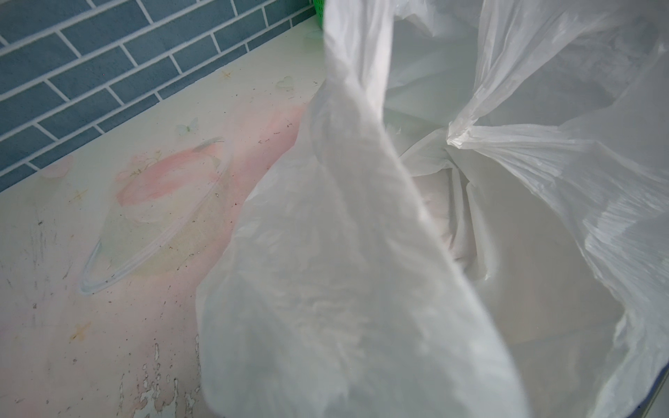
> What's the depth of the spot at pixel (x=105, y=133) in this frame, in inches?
Roughly 16.8 inches.
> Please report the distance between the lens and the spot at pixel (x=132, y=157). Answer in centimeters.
Roughly 39.4 centimeters.
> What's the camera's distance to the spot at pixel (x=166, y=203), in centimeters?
Roughly 34.3 centimeters.
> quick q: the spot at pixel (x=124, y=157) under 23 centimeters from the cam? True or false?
False.
